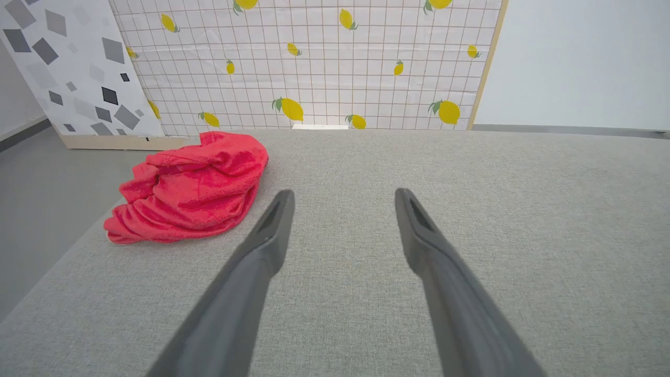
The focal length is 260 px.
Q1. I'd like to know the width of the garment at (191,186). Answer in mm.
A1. 106 millimetres.

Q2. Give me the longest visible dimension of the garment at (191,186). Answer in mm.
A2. 194 millimetres.

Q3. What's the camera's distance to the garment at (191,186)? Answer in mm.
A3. 273 millimetres.

